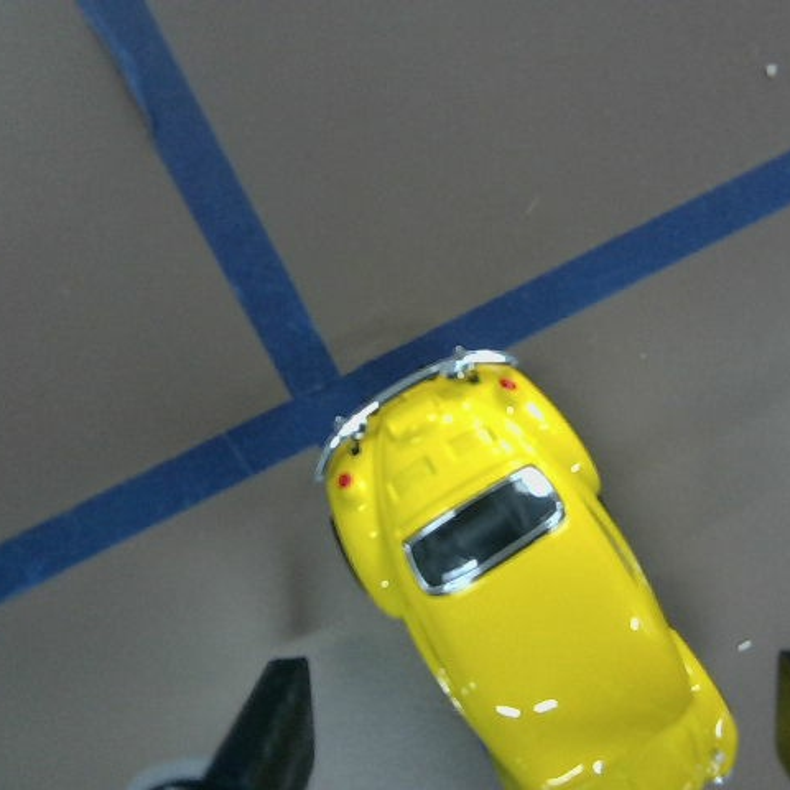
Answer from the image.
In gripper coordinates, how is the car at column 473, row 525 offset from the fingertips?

Left: 13 millimeters, up: 41 millimeters, back: 33 millimeters.

